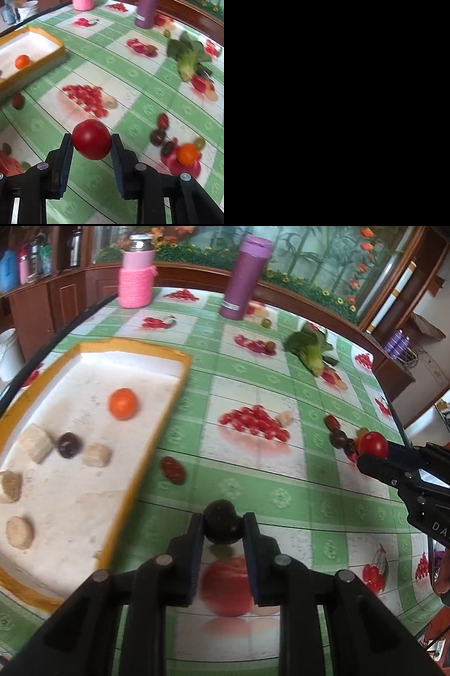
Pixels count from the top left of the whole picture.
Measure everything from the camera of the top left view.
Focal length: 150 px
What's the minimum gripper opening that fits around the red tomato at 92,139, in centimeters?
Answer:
2.9
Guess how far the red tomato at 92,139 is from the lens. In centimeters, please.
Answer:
10.6
